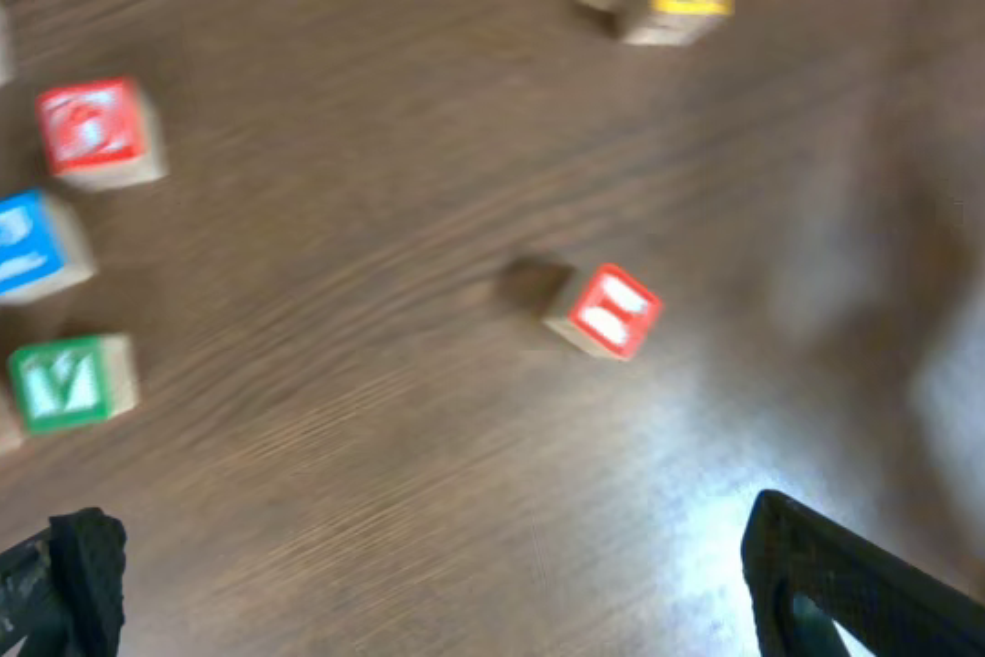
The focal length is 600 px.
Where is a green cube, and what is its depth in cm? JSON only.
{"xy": [75, 380], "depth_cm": 21.3}
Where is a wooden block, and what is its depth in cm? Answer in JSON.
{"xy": [602, 312], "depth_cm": 24.3}
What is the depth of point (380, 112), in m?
0.26
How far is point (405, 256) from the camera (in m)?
0.26
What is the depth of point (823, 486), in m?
0.29
